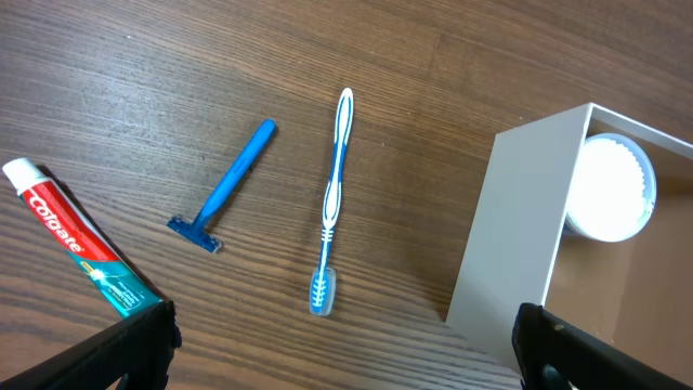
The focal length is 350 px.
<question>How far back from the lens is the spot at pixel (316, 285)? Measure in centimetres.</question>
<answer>27.2 centimetres</answer>
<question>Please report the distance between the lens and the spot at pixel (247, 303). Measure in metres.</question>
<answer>0.282 metres</answer>
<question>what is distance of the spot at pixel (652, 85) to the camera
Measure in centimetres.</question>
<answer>36.9 centimetres</answer>
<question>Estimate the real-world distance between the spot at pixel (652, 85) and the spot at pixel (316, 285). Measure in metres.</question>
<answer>0.406 metres</answer>
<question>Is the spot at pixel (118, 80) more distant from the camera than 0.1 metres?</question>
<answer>yes</answer>
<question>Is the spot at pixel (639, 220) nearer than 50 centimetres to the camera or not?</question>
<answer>yes</answer>
